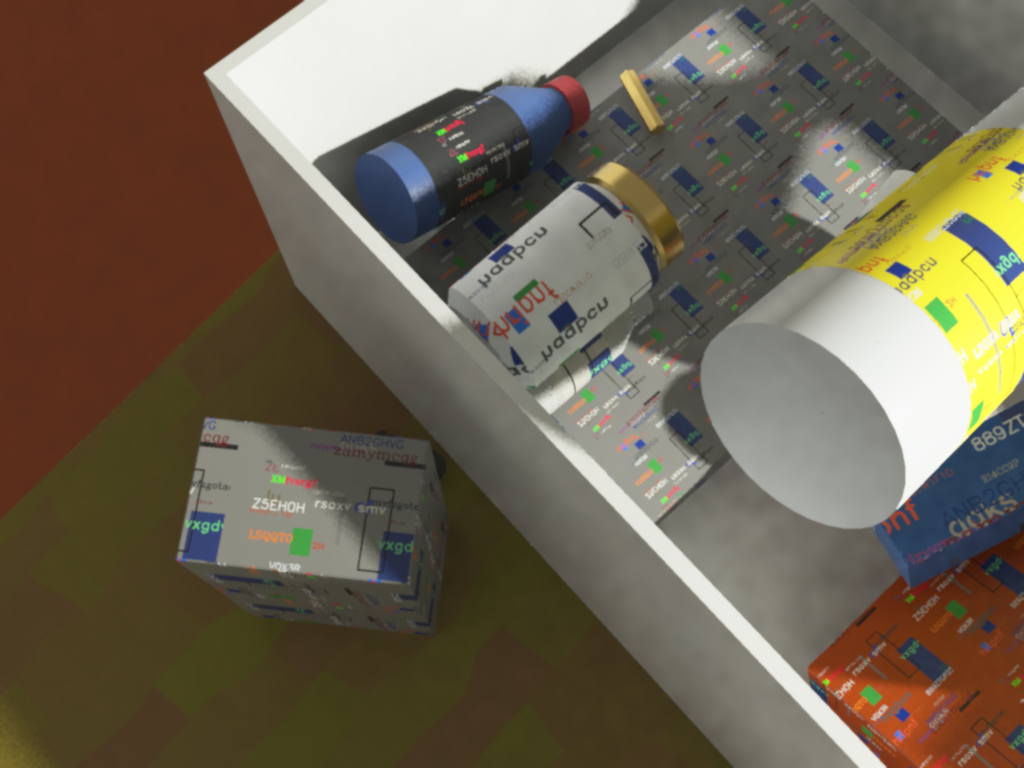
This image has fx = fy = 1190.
1. Which one's nearer, the box seen at x=318, y=525 or the bottle seen at x=466, y=156?
A. the bottle B. the box
B
2. What's the distance from my viewpoint to the spot at pixel x=523, y=111?
A. 162 millimeters B. 83 millimeters C. 622 millimeters D. 318 millimeters
C
3. Depth to the jar seen at x=568, y=272, please.
A. 533 millimeters B. 2328 millimeters C. 255 millimeters D. 1114 millimeters
A
4. Give me the depth of the spot at pixel x=996, y=734.
A. 537 millimeters B. 272 millimeters C. 1058 millimeters
A
